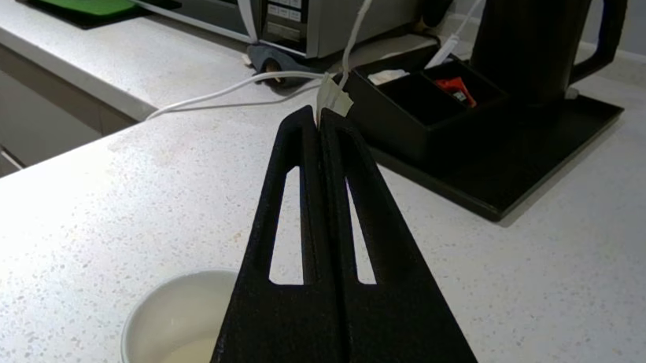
Of point [171, 124] and the cup located at [170, 342], the camera is farther from point [171, 124].
The distance from the camera to the kettle located at [537, 33] is 618 mm.
Point [23, 123] sits 1020 mm from the camera.
As far as I can tell, the black tray located at [525, 166] is 586 mm from the camera.
Between point [592, 48] and point [500, 221], the nearer to the camera turns out to be point [500, 221].
The range from the camera to point [645, 251] is 503 mm.
From the viewpoint of this photo, point [133, 218] is 489 mm away.
